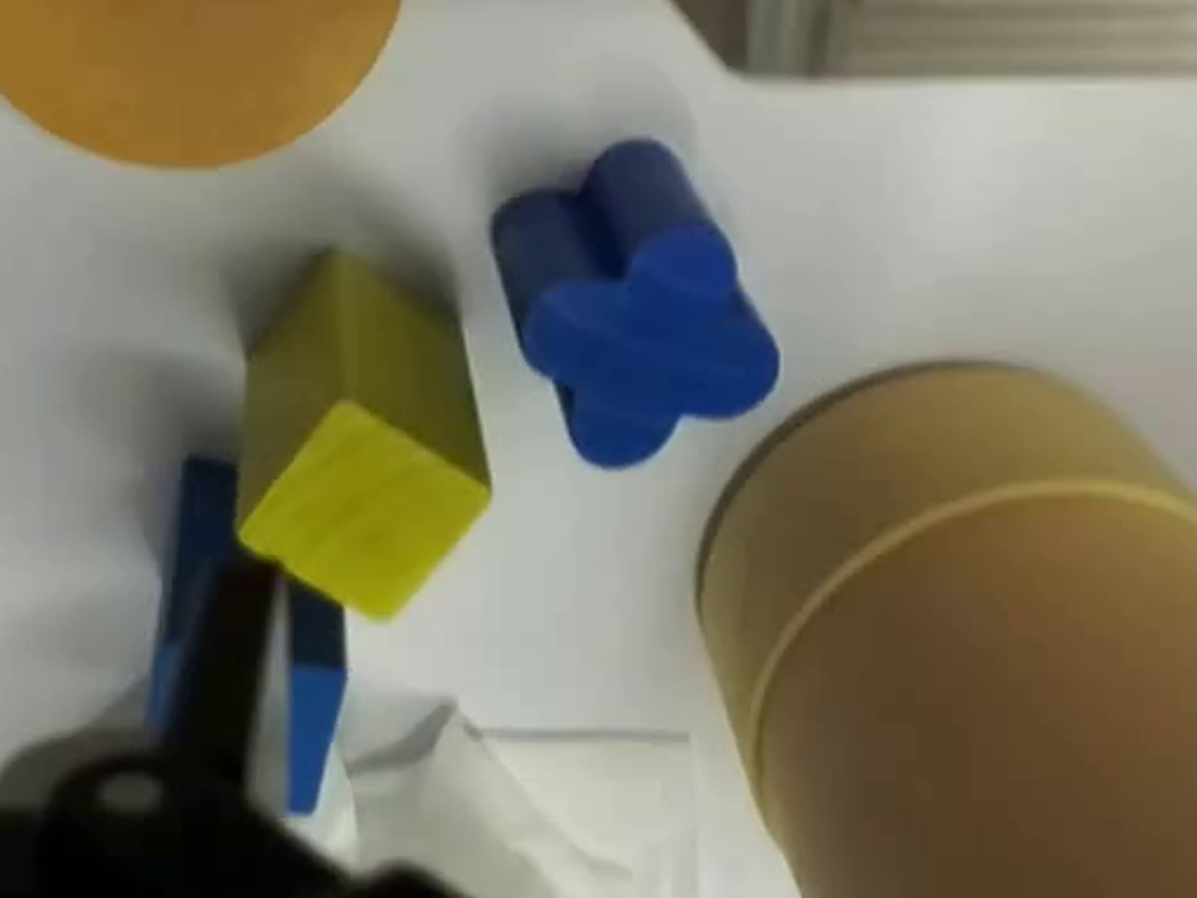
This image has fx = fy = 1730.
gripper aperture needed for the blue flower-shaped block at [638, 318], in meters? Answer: It's about 0.036 m across.
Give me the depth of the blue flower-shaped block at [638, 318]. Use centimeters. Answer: It's about 26.7 cm away.
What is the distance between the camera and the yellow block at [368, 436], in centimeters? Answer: Approximately 24.8 cm.
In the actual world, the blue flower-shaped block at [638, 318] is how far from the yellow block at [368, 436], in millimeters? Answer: They're about 49 mm apart.
